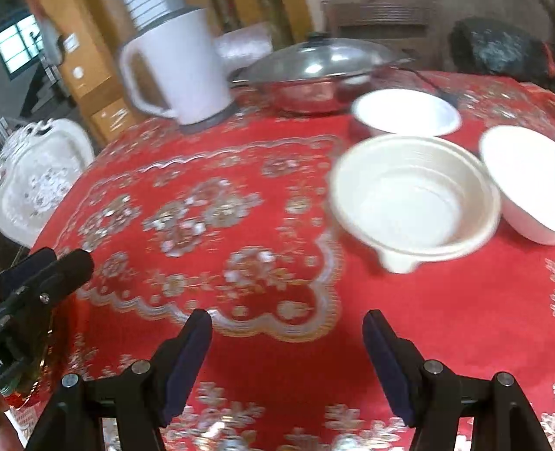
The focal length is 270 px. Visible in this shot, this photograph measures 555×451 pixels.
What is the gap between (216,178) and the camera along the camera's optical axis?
1.176ft

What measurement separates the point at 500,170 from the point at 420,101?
15.4 centimetres

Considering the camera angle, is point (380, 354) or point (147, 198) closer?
point (380, 354)

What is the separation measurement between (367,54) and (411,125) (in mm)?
186

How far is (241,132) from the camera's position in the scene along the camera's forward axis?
43.0cm

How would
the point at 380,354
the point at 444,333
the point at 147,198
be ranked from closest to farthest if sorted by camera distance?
the point at 380,354 < the point at 444,333 < the point at 147,198

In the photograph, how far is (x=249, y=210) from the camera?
298 mm

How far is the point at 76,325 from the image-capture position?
0.861 ft

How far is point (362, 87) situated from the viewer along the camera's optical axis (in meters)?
0.339

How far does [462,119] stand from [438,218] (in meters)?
0.221

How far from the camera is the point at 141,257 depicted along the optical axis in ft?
0.993

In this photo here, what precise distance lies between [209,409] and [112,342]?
0.467 ft

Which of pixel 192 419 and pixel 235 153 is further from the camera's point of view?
pixel 235 153

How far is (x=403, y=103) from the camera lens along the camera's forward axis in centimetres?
31.4

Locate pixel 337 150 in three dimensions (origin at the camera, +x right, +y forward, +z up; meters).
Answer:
(0.075, 0.327, 0.096)

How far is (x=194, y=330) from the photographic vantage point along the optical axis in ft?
0.310

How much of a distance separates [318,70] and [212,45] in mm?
207

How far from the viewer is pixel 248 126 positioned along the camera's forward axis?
43.9 cm

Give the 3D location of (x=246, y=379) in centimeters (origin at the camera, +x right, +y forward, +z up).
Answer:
(-2.5, 17.9, -11.6)

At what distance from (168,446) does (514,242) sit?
1.171 feet

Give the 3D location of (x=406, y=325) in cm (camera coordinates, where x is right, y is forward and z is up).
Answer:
(9.6, 17.3, -7.3)

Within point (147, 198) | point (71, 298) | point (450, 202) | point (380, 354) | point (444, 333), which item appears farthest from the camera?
point (147, 198)

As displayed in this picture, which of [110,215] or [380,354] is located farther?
[110,215]
